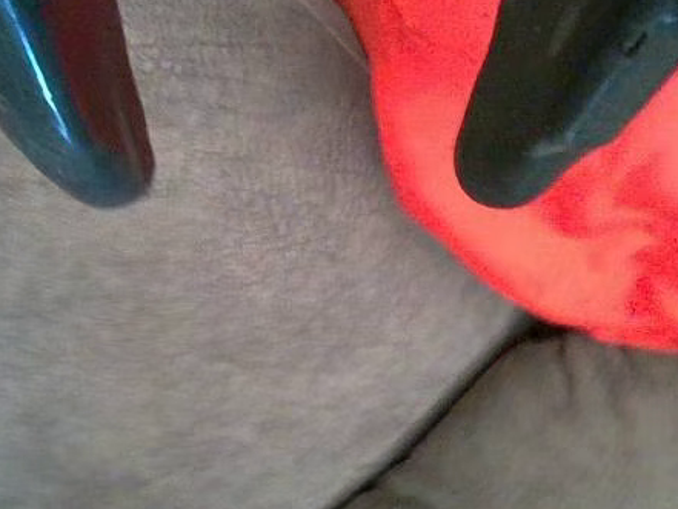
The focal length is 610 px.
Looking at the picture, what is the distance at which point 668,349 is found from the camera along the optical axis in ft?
0.918

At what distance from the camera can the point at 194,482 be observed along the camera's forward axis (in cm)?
30.1

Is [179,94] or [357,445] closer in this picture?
[179,94]

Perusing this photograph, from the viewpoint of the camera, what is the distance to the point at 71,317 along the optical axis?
0.241 m

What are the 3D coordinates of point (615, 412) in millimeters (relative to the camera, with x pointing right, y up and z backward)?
(121, -69, -278)

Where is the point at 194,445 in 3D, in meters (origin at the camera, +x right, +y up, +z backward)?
(-0.069, -0.091, -0.289)

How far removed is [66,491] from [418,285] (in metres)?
0.192

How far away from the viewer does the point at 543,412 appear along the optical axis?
29.0cm

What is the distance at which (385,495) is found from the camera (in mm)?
318

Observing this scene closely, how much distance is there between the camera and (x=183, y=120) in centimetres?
23.2

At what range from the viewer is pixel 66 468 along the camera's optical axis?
0.903 feet

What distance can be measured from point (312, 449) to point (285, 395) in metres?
0.041

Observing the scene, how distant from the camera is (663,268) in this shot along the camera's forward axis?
22.3 cm

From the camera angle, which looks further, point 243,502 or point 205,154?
point 243,502

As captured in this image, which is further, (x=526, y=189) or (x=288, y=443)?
(x=288, y=443)

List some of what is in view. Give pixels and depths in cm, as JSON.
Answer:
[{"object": "pillow", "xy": [660, 211], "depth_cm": 19.7}, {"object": "grey armrest", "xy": [108, 366], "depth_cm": 25.6}]

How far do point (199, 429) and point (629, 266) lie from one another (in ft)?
0.645

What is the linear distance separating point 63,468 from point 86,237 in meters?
0.117
